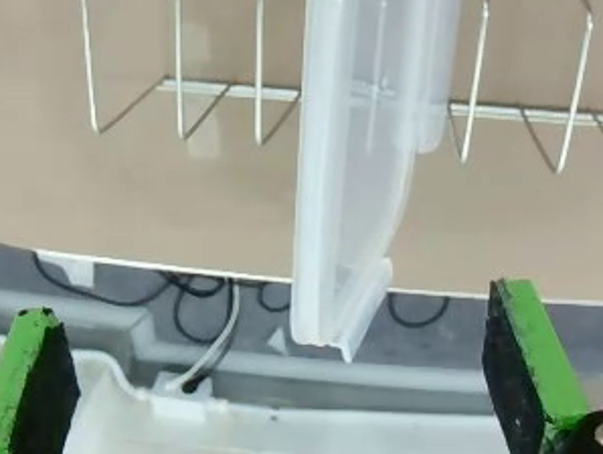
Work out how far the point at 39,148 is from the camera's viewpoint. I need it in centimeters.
42.2cm

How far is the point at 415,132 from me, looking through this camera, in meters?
0.349m

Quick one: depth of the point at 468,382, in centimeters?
168.7cm

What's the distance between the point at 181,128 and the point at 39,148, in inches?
3.7in

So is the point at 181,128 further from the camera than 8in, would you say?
Yes

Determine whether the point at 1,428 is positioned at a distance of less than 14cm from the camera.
Yes

